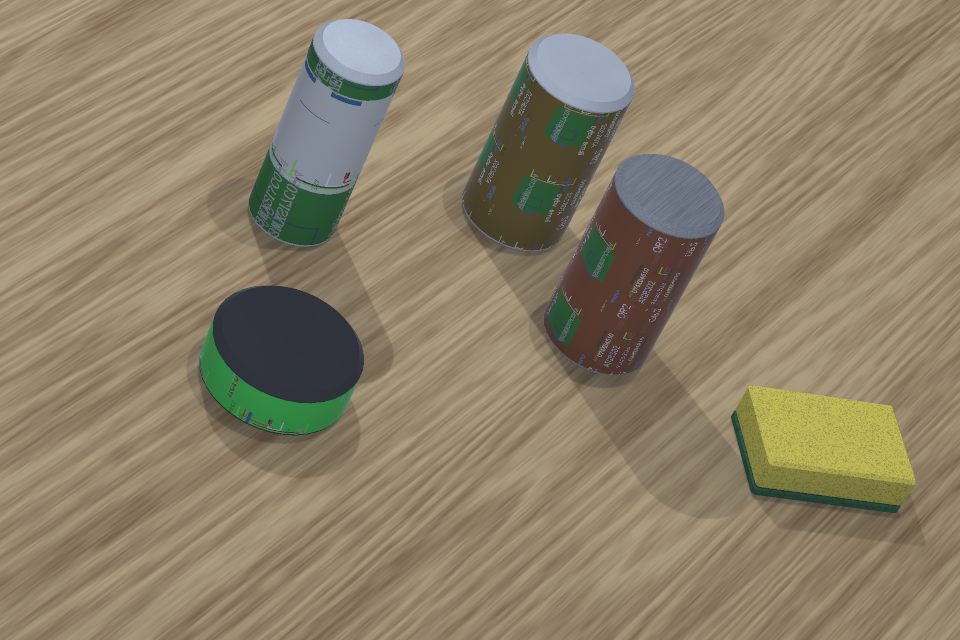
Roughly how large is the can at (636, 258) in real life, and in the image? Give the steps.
Physical span: about 13.3 cm
Edge pixels: (580, 367), (686, 163)
Span in the image = sqrt((686 - 580)^2 + (367 - 163)^2) = 230 px
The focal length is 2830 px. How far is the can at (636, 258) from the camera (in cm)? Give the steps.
Depth = focal length * physical span / span in the image = 2830 * 13.3 / 230 = 163.6 cm
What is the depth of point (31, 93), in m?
1.63
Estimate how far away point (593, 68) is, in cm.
162.9
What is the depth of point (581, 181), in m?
1.65
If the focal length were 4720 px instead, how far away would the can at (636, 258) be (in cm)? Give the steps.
Depth = focal length * physical span / span in the image = 4720 * 13.3 / 230 = 272.9 cm
